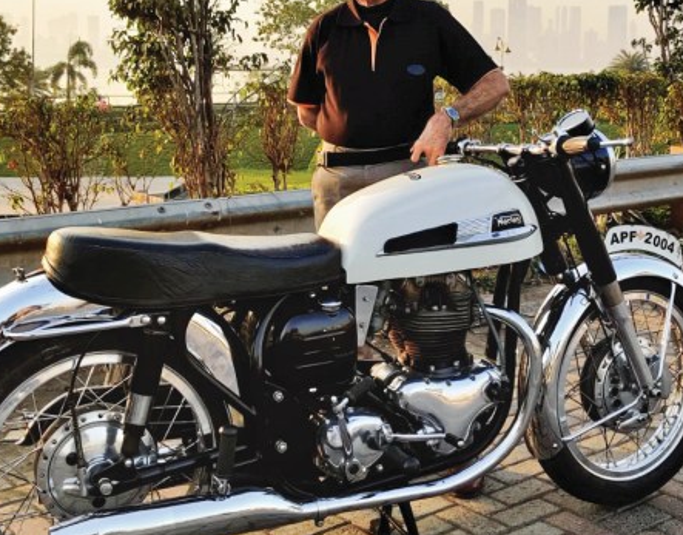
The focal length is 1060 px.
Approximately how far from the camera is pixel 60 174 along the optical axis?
7116 millimetres

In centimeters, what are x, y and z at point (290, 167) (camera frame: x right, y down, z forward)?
(-44, -87, 915)

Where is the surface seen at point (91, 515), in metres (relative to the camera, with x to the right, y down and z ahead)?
(-0.70, 0.69, 2.97)

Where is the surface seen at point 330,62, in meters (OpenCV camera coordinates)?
(-0.04, -0.82, 4.22)

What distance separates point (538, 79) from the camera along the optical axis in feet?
35.0

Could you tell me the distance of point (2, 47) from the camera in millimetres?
70581

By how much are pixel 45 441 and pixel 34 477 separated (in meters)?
0.11

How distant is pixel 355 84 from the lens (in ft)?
13.6

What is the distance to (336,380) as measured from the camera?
318 cm

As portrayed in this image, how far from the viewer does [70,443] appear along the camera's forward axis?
9.99ft

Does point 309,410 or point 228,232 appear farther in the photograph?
point 228,232

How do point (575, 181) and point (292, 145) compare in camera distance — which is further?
point (292, 145)

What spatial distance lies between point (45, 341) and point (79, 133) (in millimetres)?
4467

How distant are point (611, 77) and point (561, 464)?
25.7ft

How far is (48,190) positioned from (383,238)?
4553 millimetres

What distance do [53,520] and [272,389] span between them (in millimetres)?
738

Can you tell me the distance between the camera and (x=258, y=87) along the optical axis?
8.55m

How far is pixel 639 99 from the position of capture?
11.1m

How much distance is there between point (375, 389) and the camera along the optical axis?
329 cm

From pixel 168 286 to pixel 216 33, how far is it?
6.55 metres

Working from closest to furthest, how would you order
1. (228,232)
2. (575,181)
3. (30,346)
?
1. (30,346)
2. (575,181)
3. (228,232)

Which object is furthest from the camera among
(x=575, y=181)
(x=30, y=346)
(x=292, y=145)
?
(x=292, y=145)

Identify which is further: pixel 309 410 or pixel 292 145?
pixel 292 145
